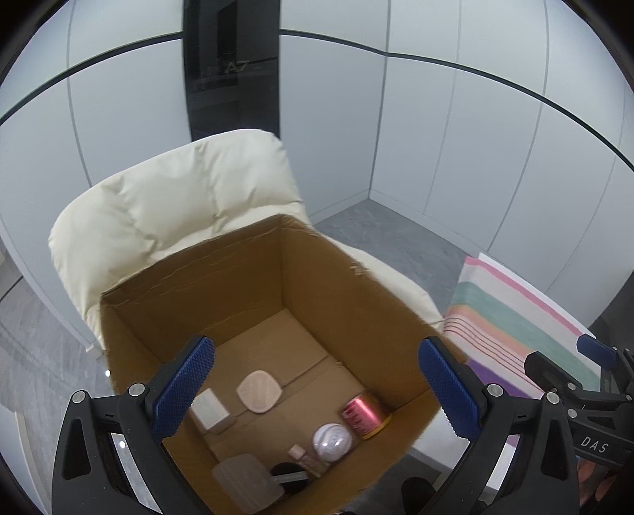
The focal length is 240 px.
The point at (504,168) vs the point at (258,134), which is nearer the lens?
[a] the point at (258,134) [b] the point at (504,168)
[a] the point at (258,134)
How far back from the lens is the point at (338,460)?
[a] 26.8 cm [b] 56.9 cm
[a] 26.8 cm
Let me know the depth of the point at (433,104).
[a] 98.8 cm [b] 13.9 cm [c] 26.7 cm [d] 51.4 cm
[a] 98.8 cm
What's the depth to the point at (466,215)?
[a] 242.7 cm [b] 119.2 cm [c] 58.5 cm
[b] 119.2 cm
